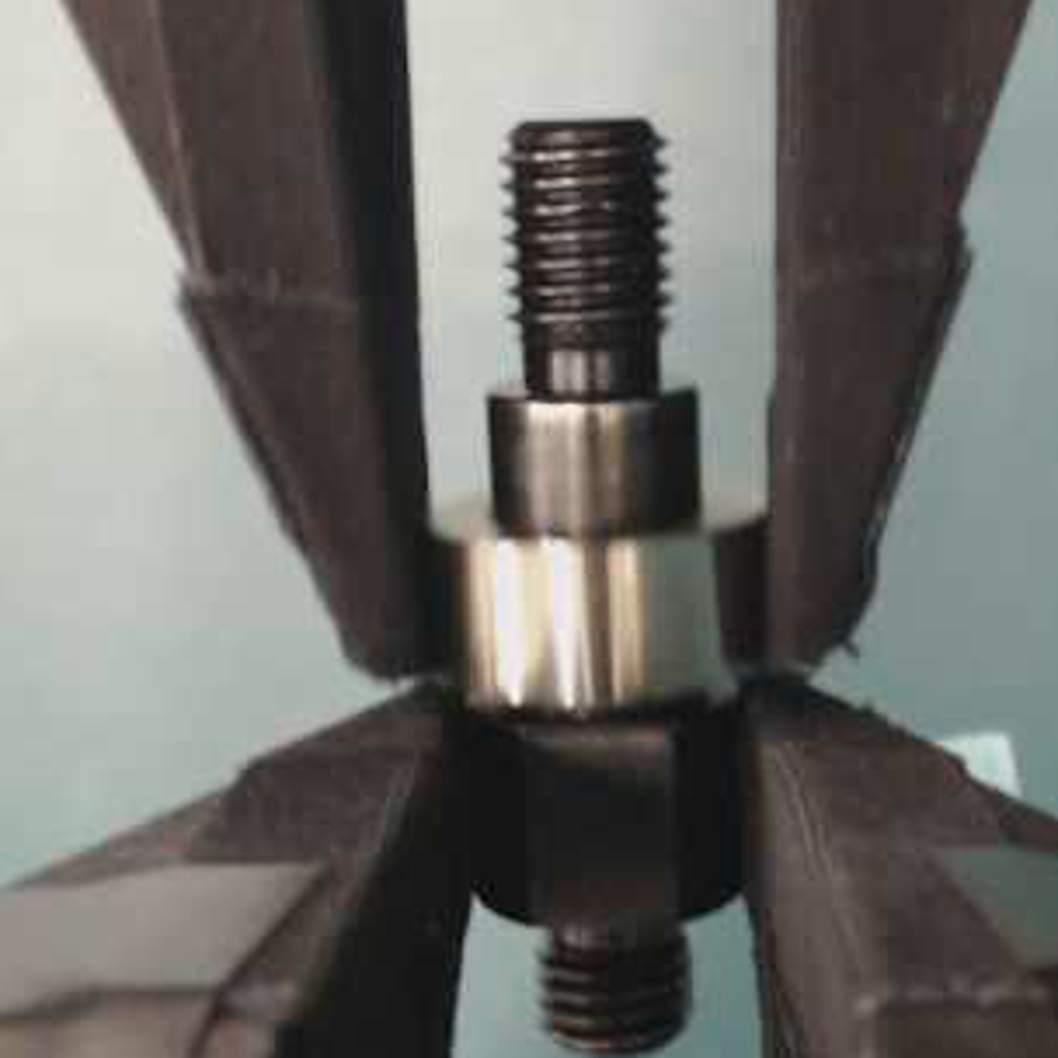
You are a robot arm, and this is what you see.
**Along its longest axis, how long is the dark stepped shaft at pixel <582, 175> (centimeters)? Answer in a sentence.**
Tip to tip, the dark stepped shaft at pixel <582, 175> measures about 1.8 cm.

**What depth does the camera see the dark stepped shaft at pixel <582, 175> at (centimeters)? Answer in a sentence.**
From the lens, the dark stepped shaft at pixel <582, 175> is about 15.2 cm away.

